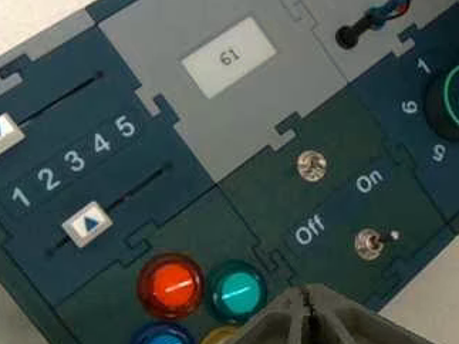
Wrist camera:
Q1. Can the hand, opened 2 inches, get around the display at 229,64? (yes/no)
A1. Yes.

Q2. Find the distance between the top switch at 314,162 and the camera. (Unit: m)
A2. 0.34 metres.

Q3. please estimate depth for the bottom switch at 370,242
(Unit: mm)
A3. 341 millimetres.

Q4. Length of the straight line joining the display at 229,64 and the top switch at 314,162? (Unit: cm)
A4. 7 centimetres.

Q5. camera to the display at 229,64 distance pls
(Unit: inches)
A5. 13 inches.

